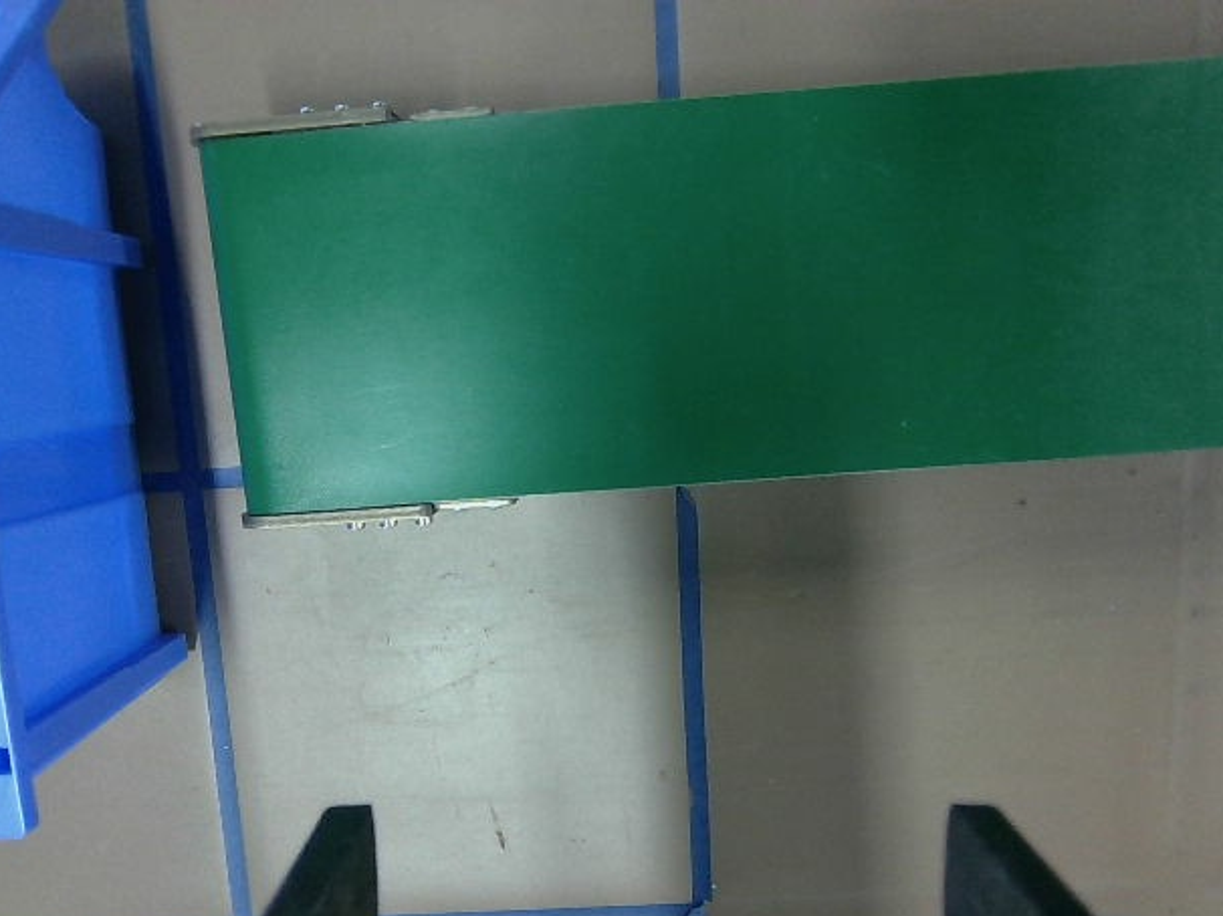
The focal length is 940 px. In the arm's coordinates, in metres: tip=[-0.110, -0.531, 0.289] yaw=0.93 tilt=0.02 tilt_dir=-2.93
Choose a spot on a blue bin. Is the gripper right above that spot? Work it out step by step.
Blue bin: pixel (63, 644)
Spot straight below the gripper: (636, 545)
Offset right in the picture: about -0.234 m
Offset up in the picture: about -0.022 m
Picture right, in the arm's axes = (cos(yaw), sin(yaw)) = (cos(0.93), sin(0.93)) = (0.598, 0.802)
Picture up, in the arm's axes = (-sin(yaw), cos(yaw)) = (-0.802, 0.598)
Move = offset right * picture right + offset up * picture up = -0.234 * (0.598, 0.802) + (-0.022) * (-0.802, 0.598) = (-0.122, -0.201) m
New position = tip + move = (-0.110, -0.531) + (-0.122, -0.201) = (-0.232, -0.732) m
Distance to move = sqrt((-0.122)^2 + (-0.201)^2) = 0.235 m
Lined up (within 0.02 m)? 0.235 >= 0.02, so no
